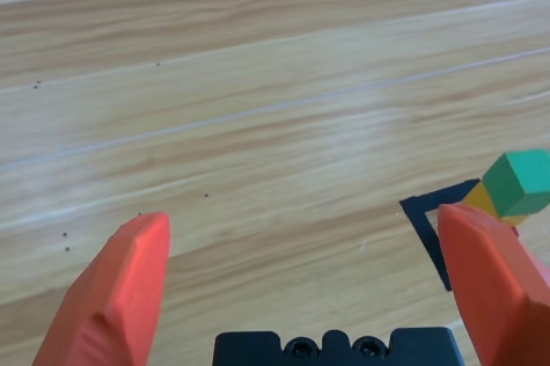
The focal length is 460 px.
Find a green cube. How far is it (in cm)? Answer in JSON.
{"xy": [523, 182], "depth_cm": 35.4}
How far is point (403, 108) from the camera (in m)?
0.540
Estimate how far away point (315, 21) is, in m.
0.599
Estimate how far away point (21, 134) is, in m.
0.470
